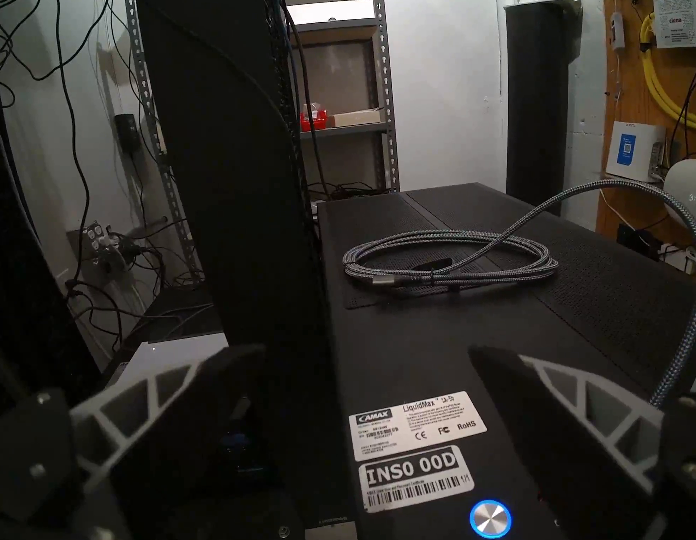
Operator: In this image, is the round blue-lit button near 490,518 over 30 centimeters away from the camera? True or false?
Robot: False.
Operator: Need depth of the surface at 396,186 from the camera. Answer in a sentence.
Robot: That's 147.3 centimeters.
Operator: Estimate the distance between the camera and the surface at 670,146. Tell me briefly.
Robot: 90.9 centimeters or so.
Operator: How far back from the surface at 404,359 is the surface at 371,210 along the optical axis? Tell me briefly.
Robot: by 34.0 centimeters
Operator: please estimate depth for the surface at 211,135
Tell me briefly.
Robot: Somewhere near 37.4 centimeters.
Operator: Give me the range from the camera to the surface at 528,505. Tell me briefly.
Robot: Approximately 13.1 centimeters.
